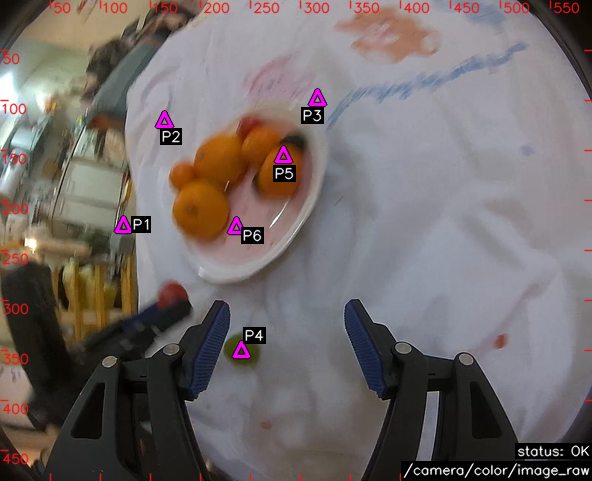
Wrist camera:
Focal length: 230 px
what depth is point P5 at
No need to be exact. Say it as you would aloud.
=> eighteen centimetres
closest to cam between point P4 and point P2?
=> point P4
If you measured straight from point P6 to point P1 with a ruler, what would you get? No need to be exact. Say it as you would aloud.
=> two hundred thirty centimetres
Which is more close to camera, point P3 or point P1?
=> point P3
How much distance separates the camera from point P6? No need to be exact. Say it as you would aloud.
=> twenty-four centimetres
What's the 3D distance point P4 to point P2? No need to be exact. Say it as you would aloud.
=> forty-five centimetres
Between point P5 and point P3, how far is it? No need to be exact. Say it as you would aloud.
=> nine centimetres
